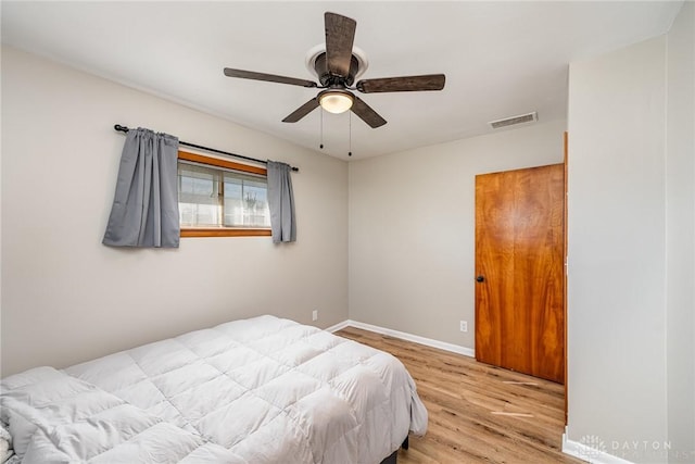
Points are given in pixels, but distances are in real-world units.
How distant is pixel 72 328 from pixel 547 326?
13.0ft

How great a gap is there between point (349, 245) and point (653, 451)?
3.49 meters

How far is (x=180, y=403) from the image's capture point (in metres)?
1.41

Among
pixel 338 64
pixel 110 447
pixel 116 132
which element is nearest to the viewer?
pixel 110 447

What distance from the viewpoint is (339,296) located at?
14.2 ft

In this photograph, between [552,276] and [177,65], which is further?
[552,276]

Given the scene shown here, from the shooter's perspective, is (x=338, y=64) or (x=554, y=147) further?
(x=554, y=147)

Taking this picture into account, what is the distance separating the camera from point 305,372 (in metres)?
1.72

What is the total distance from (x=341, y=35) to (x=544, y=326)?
3.11 meters

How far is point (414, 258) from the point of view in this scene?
3.85 m

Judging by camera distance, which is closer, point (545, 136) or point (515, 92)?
point (515, 92)

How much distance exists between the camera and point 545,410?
92.5 inches

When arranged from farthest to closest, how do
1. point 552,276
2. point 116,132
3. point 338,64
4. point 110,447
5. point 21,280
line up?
1. point 552,276
2. point 116,132
3. point 21,280
4. point 338,64
5. point 110,447

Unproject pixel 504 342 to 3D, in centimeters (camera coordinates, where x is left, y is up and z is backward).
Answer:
(-168, -118, -308)

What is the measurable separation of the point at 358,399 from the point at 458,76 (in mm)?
2239

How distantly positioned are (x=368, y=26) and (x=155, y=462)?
218 cm

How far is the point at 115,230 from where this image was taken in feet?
7.06

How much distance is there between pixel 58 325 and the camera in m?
1.94

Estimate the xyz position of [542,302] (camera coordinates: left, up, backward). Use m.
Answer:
(-1.94, -0.70, -2.88)

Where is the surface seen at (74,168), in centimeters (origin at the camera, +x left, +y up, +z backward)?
(190, 44, -201)

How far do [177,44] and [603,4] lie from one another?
2.36 metres

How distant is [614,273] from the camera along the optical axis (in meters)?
1.77

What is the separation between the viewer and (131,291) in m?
2.26
